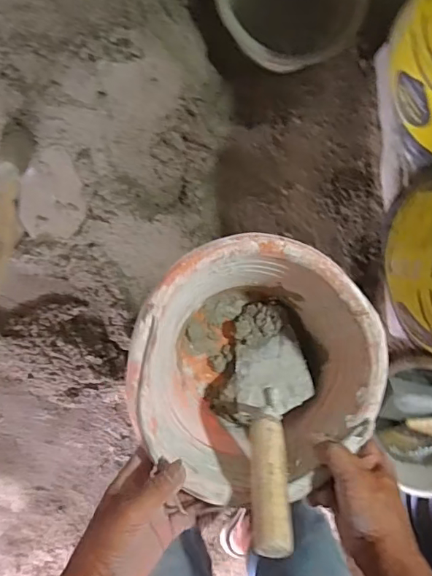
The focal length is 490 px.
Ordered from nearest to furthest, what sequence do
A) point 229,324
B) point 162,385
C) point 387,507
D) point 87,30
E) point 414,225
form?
1. point 387,507
2. point 162,385
3. point 229,324
4. point 414,225
5. point 87,30

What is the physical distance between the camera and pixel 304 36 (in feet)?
3.371

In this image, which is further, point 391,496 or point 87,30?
point 87,30

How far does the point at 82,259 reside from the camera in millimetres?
1064

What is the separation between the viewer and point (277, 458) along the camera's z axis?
473 mm

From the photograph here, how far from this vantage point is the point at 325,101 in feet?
3.446

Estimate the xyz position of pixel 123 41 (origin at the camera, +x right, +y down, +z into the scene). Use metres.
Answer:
(-0.173, -0.461, 0.919)

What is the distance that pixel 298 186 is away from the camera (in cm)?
107.2

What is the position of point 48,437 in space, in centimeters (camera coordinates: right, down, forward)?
(-37.0, 33.0, 109.3)

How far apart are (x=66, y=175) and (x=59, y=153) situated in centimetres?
4.7

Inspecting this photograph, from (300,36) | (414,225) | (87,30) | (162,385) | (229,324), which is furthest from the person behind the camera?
(300,36)

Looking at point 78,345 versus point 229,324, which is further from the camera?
point 78,345

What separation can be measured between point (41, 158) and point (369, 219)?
0.703 meters

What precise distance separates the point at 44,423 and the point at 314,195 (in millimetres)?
780

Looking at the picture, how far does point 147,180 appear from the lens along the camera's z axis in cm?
107.6

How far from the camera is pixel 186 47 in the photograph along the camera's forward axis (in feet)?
3.140

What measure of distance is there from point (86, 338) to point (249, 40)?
2.242ft

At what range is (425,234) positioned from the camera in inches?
29.51

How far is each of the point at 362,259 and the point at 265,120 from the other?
1.206 feet

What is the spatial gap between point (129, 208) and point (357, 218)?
49.6cm

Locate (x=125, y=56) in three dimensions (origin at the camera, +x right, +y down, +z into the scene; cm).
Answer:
(-16.9, -43.5, 92.1)

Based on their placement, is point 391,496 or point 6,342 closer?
point 391,496

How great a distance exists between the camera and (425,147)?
877mm
